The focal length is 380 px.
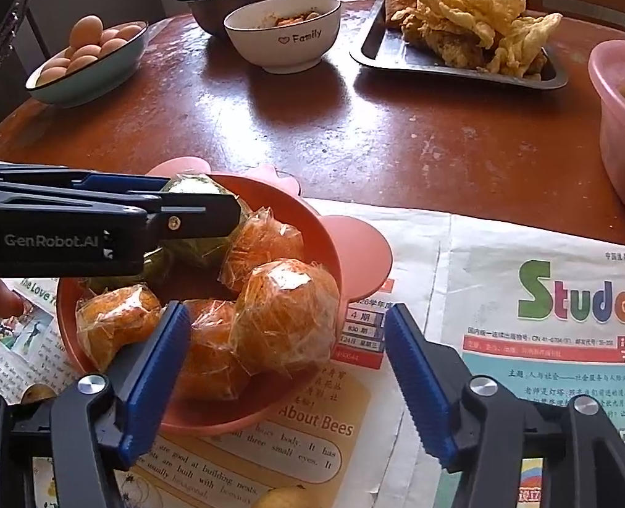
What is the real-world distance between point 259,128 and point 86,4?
883mm

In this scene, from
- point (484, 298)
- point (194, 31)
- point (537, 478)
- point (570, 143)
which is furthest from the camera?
point (194, 31)

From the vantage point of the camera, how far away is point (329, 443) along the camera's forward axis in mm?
141

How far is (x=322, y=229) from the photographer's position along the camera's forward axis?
177 millimetres

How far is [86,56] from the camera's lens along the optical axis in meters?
0.344

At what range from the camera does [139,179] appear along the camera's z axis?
0.584 ft

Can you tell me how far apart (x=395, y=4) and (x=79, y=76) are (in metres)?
0.382

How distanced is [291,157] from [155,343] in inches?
7.40

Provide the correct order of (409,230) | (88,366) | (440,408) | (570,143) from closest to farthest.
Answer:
(440,408) → (88,366) → (409,230) → (570,143)

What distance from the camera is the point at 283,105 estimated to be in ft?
0.981

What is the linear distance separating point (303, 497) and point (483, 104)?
11.56 inches

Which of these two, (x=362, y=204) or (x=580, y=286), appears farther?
(x=362, y=204)

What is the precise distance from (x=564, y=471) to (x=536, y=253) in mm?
138

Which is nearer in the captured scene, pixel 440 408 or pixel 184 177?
pixel 440 408

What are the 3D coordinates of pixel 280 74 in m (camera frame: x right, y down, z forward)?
(-0.030, -0.173, 0.337)

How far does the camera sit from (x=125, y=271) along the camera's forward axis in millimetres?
102

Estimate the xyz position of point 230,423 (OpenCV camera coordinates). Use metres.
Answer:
(-0.029, 0.062, 0.125)

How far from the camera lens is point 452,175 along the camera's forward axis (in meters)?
0.225

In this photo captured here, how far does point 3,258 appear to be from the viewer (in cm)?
7.6

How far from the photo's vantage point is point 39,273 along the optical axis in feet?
0.277

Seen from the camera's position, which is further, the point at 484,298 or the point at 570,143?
the point at 570,143

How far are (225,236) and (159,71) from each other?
348 millimetres

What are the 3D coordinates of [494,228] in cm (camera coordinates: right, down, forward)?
(9.9, -1.2, 18.9)
